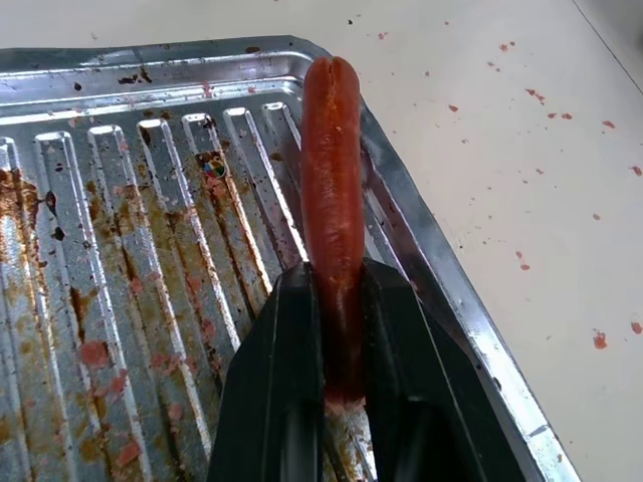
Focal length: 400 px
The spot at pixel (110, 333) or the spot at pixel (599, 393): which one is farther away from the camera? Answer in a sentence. The spot at pixel (599, 393) is more distant.
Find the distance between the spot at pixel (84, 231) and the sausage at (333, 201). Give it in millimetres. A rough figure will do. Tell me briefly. 64 millimeters
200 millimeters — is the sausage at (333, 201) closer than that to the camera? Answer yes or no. yes
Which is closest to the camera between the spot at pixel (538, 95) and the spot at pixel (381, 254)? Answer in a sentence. The spot at pixel (381, 254) sits closer.
